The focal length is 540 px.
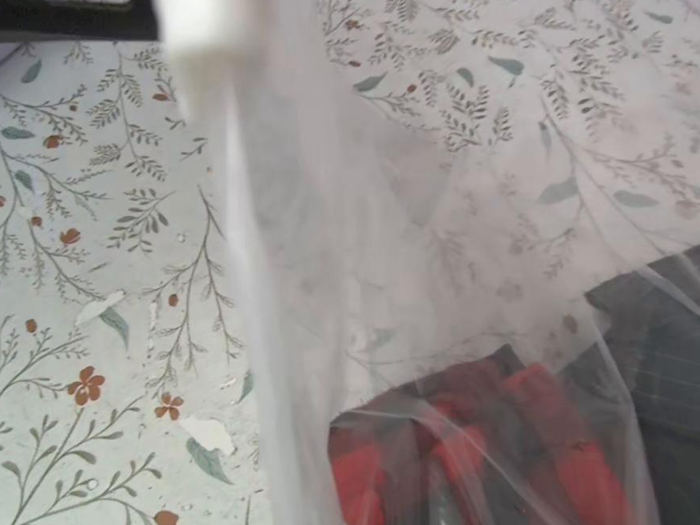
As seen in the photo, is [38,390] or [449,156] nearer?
[38,390]

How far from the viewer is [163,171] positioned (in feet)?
1.219

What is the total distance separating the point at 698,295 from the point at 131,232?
0.357 metres

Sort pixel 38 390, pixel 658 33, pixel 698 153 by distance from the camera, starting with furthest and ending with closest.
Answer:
pixel 658 33 → pixel 698 153 → pixel 38 390

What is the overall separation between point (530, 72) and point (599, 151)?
3.54 inches

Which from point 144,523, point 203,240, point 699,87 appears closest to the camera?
point 144,523

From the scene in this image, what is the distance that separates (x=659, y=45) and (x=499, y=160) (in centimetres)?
21.1

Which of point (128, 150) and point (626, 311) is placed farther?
point (128, 150)

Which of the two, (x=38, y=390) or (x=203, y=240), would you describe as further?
(x=203, y=240)

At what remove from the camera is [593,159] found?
407mm

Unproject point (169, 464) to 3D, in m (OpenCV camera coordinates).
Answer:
(-0.092, 0.096, 0.260)

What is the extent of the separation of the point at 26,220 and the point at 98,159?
62mm

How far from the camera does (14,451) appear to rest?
258 mm

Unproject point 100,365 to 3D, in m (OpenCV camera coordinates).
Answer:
(-0.137, 0.054, 0.288)

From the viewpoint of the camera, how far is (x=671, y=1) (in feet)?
1.742

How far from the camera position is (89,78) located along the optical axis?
0.418 m

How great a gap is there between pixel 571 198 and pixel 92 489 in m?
0.342

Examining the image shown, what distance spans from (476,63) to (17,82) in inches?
13.88

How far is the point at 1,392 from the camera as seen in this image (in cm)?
27.5

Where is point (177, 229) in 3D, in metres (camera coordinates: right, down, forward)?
(-0.110, -0.018, 0.344)

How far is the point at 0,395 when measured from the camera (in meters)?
0.274

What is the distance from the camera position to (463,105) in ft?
1.413

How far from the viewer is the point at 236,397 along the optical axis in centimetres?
28.3
